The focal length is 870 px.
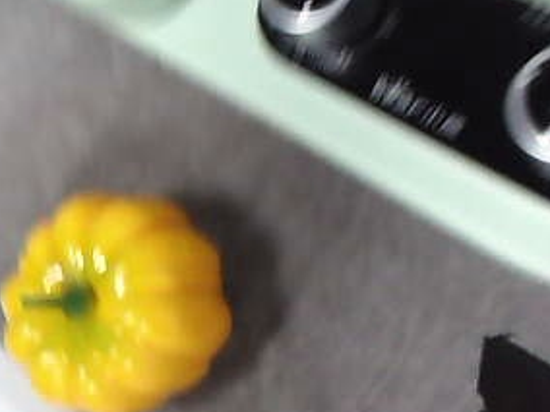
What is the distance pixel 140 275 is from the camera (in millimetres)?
294

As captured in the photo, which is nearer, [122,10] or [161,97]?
[122,10]

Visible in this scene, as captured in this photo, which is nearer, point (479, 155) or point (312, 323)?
point (479, 155)

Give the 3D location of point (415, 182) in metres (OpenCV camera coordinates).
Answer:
(0.040, -0.007, 0.257)

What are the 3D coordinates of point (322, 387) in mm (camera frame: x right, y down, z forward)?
(16, 63, 312)

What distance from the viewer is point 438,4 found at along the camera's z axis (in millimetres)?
264

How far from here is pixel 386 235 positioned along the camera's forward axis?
1.031 ft

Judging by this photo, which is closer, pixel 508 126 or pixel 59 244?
pixel 508 126

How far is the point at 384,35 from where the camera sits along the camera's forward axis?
268 millimetres

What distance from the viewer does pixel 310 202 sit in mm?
328

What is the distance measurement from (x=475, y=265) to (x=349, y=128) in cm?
6.9

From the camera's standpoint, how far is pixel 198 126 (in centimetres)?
35.5

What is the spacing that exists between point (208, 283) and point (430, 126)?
0.097 metres

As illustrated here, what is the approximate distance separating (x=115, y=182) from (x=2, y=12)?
0.119 meters

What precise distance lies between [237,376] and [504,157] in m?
0.134

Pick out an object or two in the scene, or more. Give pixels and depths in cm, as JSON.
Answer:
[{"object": "pumpkin", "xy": [113, 304], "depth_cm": 29.4}]

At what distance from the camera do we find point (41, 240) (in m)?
0.317

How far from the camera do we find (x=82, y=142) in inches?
14.84
